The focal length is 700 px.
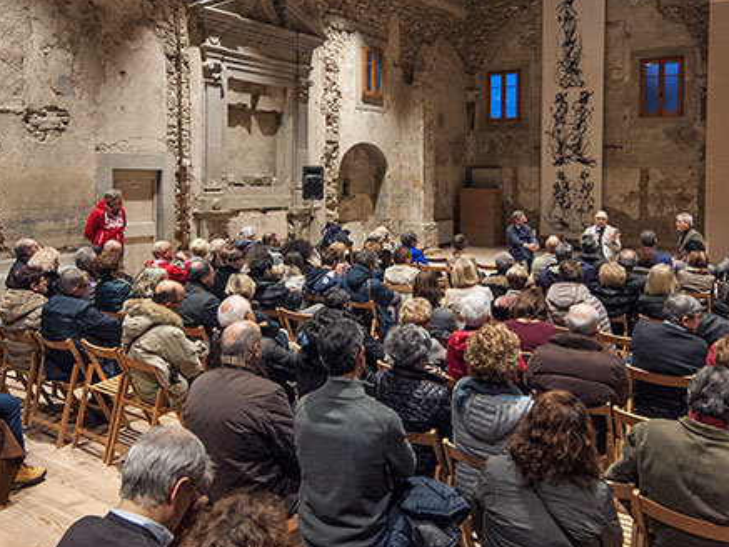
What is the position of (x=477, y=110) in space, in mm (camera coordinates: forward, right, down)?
(14638, 2409, -3438)

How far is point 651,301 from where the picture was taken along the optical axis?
465cm

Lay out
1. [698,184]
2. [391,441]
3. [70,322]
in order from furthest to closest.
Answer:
[698,184]
[70,322]
[391,441]

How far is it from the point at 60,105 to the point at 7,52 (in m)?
0.73

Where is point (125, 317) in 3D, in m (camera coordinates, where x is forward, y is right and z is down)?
(4.05, -1.36, 0.25)

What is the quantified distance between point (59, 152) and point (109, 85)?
1.02 m

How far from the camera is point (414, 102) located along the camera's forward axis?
1323cm

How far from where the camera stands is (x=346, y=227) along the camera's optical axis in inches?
485

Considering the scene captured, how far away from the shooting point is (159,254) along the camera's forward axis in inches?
236

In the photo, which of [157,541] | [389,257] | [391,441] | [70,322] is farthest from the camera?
[389,257]

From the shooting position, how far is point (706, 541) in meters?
2.21

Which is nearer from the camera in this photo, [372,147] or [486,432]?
[486,432]

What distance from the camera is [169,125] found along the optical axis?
28.7 feet

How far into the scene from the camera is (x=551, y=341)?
11.4ft

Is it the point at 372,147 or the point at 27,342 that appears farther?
the point at 372,147

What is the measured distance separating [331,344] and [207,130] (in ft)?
24.2

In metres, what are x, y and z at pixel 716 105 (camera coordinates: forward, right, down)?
(7.83, 4.04, -1.92)

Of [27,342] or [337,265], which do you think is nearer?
[27,342]

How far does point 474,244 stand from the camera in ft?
46.8

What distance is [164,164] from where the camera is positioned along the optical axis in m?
8.70

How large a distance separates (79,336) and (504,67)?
469 inches

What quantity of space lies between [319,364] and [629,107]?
37.3ft

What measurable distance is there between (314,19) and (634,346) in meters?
8.83
